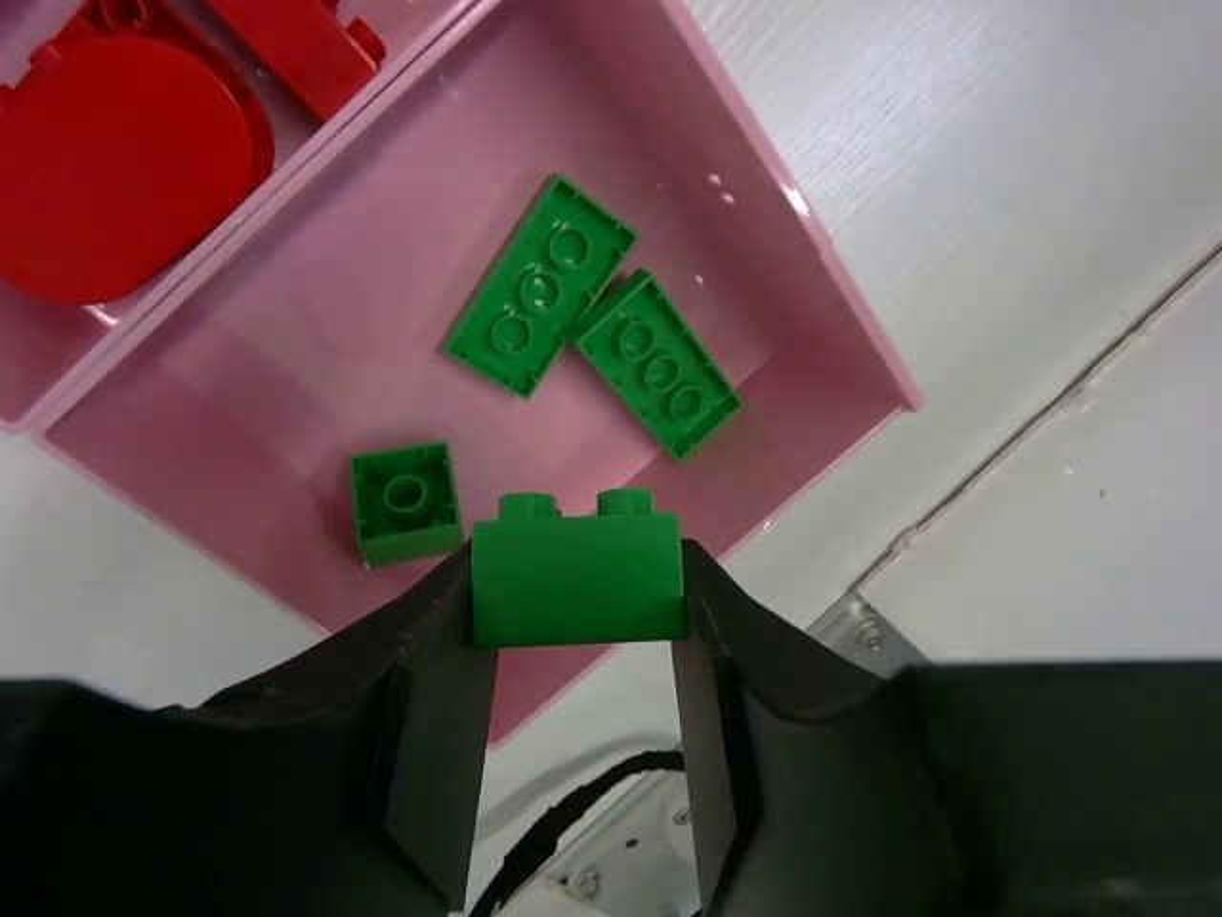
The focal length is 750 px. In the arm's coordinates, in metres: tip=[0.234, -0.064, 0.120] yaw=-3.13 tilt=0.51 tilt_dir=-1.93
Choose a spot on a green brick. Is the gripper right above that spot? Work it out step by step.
Green brick: at (566, 249)
Where the gripper would land: (530, 393)
Gap right in the image: about 0.013 m
Gap up in the image: about 0.046 m
Image right, in the arm's axes = (cos(yaw), sin(yaw)) = (cos(-3.13), sin(-3.13)) = (-1.000, -0.012)
Image up, in the arm's axes = (-sin(yaw), cos(yaw)) = (0.012, -1.000)
Move = gap right * image right + gap up * image up = 0.013 * (-1.000, -0.012) + 0.046 * (0.012, -1.000) = (-0.012, -0.046) m
Target = tip + move = (0.234, -0.064) + (-0.012, -0.046) = (0.222, -0.110) m
Distance to move = sqrt((-0.012)^2 + (-0.046)^2) = 0.048 m
Lined up (within 0.02 m)? 0.048 >= 0.02, so no
